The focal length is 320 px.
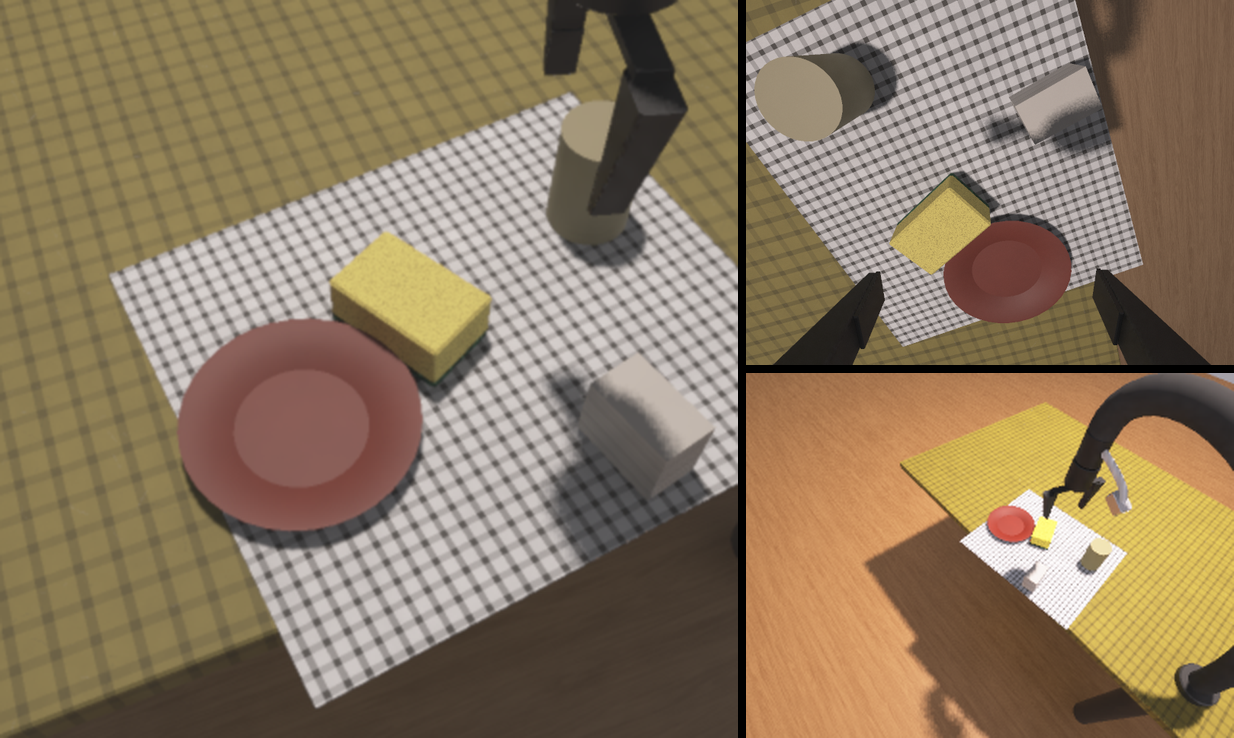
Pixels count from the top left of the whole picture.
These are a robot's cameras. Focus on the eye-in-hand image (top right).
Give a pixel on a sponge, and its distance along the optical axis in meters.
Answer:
(941, 224), 0.317 meters

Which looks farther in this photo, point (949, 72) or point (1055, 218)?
point (1055, 218)

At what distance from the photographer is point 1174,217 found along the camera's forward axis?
1.268m

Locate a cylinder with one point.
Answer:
[813,94]

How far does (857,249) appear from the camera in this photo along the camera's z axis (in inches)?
14.63

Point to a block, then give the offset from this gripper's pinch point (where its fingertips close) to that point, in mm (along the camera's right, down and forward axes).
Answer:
(1056, 101), offset (56, -114, 119)

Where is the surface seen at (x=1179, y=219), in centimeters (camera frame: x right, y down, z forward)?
(76.4, 15.2, 127.5)

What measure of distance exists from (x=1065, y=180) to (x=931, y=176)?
0.479 feet

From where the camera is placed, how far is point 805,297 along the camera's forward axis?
398 millimetres

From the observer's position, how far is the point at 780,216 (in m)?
0.351

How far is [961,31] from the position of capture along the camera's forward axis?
0.284 meters

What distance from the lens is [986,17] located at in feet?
0.921

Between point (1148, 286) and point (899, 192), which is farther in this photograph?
point (1148, 286)

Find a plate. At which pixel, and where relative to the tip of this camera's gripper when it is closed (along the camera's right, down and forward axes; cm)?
(1008,273), offset (2.4, 6.6, 24.7)

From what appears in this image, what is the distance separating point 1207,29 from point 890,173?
1.130 m

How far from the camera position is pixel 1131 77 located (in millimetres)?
1041

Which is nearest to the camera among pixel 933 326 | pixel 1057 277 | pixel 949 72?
pixel 949 72

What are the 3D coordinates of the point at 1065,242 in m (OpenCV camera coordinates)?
(0.092, 0.072, 0.382)

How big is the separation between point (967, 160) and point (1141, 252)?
1240 mm

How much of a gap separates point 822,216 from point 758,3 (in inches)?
8.20

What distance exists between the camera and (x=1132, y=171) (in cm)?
117.8
